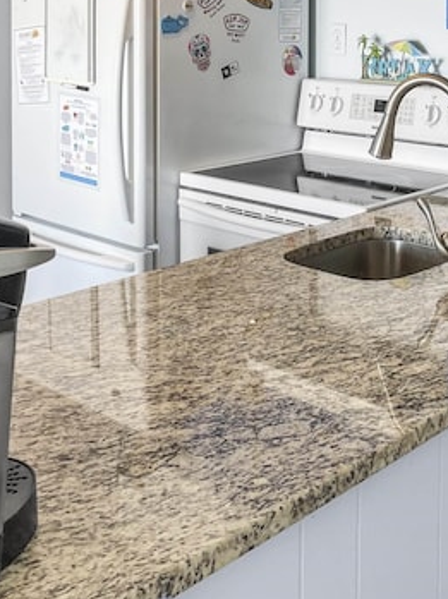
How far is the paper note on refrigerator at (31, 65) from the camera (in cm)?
369.5
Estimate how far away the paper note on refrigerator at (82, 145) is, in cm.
350.8
